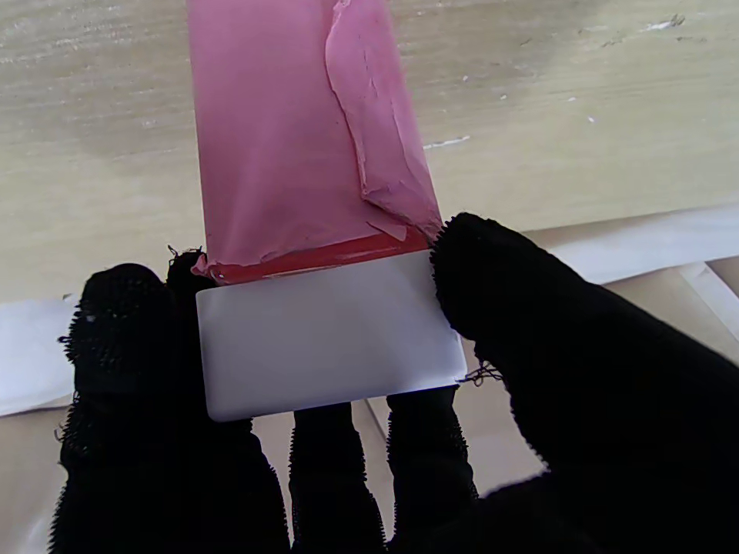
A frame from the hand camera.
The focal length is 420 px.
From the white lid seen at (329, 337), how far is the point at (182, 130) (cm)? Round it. ~17 cm.
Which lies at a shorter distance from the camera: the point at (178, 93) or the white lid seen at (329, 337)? The white lid seen at (329, 337).
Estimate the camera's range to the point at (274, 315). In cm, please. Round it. ~10 cm.
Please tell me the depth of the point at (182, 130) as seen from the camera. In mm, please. ~209 mm.
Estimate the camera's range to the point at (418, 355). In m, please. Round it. ~0.09 m.
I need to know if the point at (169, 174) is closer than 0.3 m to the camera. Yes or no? Yes.
